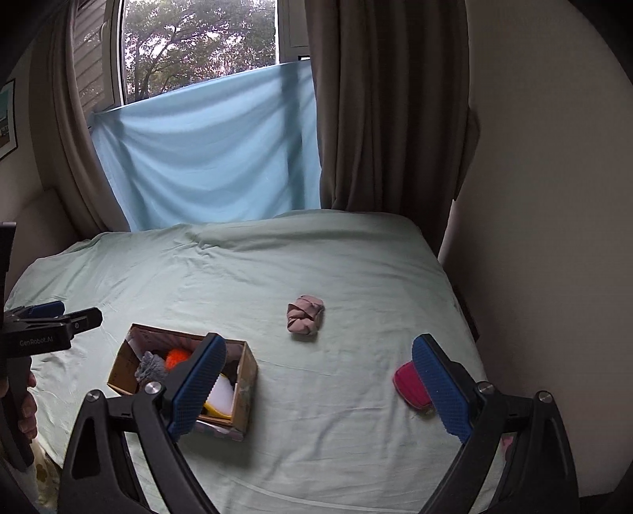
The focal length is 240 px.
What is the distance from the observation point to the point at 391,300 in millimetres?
591

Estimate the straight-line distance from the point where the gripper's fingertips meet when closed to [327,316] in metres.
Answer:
0.45

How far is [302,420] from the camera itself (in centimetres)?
38.7

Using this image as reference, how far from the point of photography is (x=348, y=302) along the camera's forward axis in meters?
0.60

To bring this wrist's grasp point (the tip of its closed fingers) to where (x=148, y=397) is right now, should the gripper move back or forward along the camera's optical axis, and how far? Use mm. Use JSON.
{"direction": "back", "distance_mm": 67}

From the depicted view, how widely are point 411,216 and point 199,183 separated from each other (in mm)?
972

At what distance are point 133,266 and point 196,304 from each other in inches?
16.37

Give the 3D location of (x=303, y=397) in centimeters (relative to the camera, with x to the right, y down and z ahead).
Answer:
(-2.6, 24.9, 42.6)

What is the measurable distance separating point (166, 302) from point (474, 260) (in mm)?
997

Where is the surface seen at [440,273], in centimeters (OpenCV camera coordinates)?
(35.7, 1.3, 63.6)

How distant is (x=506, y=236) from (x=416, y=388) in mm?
489

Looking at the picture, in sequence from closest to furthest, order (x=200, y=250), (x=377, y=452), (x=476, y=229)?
(x=377, y=452), (x=476, y=229), (x=200, y=250)

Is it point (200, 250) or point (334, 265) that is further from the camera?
point (200, 250)

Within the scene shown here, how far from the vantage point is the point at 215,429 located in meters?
0.30

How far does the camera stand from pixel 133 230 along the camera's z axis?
3.785ft

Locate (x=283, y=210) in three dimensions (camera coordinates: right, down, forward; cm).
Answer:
(-15.8, -27.8, 113.3)

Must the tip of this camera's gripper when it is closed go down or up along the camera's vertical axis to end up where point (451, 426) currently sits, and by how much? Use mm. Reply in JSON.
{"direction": "down", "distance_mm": 23}

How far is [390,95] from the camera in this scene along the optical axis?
635mm

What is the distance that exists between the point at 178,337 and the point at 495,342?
84.2 cm

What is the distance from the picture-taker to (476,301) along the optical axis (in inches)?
27.24

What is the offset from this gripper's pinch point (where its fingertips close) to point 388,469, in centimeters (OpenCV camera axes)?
(12.2, 30.9, 16.7)

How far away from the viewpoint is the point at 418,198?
0.88m

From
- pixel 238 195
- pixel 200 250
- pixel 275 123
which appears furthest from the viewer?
pixel 238 195

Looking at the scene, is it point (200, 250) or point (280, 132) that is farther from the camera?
point (280, 132)

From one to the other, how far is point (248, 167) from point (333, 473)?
1101 mm

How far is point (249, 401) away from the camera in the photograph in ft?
1.30

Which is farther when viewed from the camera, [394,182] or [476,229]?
[394,182]
